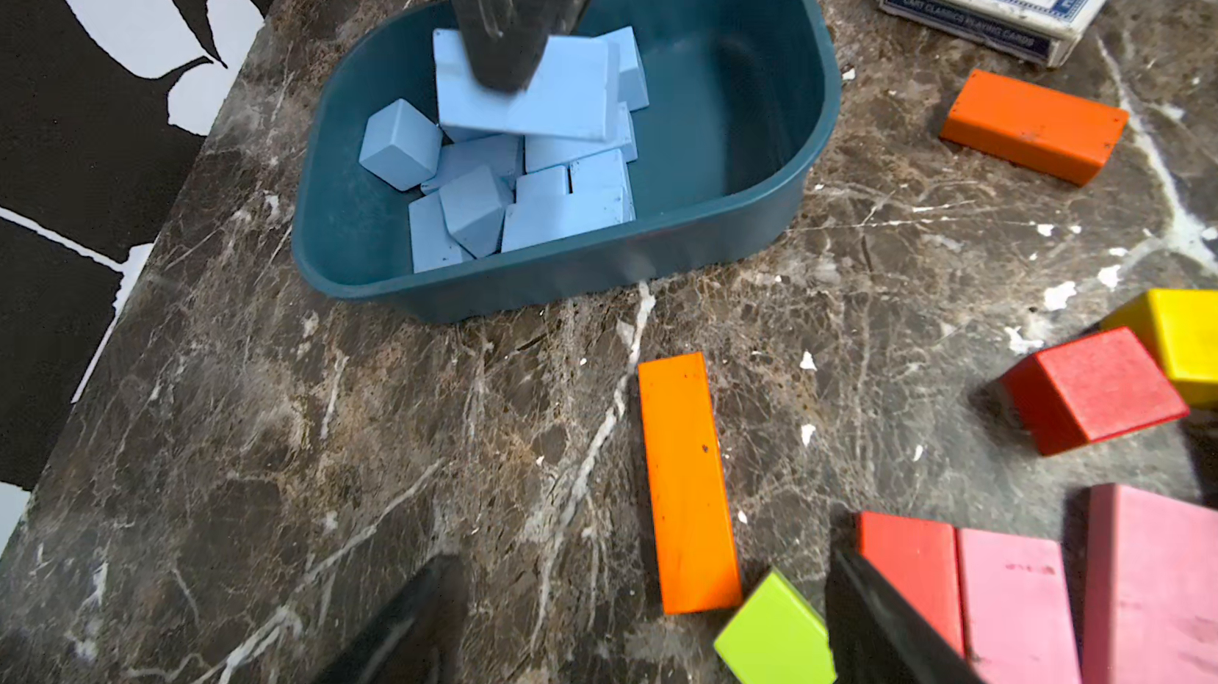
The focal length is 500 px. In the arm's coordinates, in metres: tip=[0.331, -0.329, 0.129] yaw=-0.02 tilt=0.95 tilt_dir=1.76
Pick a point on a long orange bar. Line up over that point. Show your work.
Long orange bar: at (689, 486)
Where the gripper would land: (711, 560)
Gap right in the picture ≈ -0.006 m
Gap up in the picture ≈ 0.025 m
Picture right, in the arm's axes = (cos(yaw), sin(yaw)) = (cos(-0.02), sin(-0.02)) = (1.000, -0.020)
Picture up, in the arm's axes = (-sin(yaw), cos(yaw)) = (0.020, 1.000)
Move = gap right × picture right + gap up × picture up = -0.006 × (1.000, -0.020) + 0.025 × (0.020, 1.000) = (-0.005, 0.025) m
New position = tip + move = (0.331, -0.329) + (-0.005, 0.025) = (0.326, -0.304) m
Distance to move = √((-0.005)² + 0.025²) = 0.025 m
Lined up before the move (within 0.02 m)? 0.025 ≥ 0.02, so no
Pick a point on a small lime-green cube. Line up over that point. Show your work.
Small lime-green cube: at (774, 652)
Where the gripper would land: (711, 560)
Gap right in the picture ≈ 0.019 m
Gap up in the picture ≈ -0.024 m
Picture right, in the arm's axes = (cos(yaw), sin(yaw)) = (cos(-0.02), sin(-0.02)) = (1.000, -0.020)
Picture up, in the arm's axes = (-sin(yaw), cos(yaw)) = (0.020, 1.000)
Move = gap right × picture right + gap up × picture up = 0.019 × (1.000, -0.020) + (-0.024) × (0.020, 1.000) = (0.019, -0.024) m
New position = tip + move = (0.331, -0.329) + (0.019, -0.024) = (0.350, -0.353) m
Distance to move = √(0.019² + (-0.024)²) = 0.031 m
Lined up before the move (within 0.02 m)? 0.031 ≥ 0.02, so no
